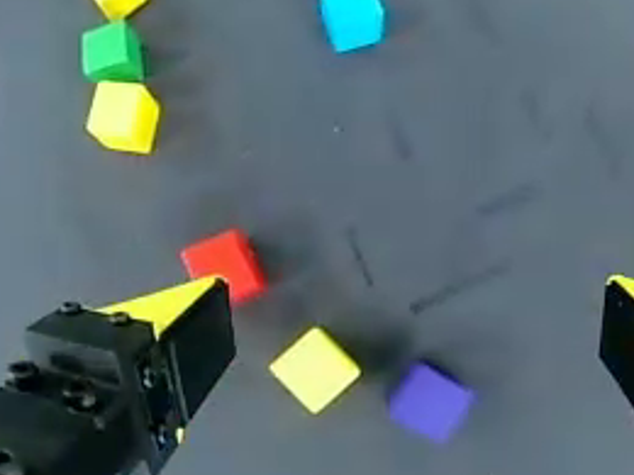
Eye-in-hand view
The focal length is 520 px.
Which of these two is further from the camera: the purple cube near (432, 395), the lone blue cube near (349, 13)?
the lone blue cube
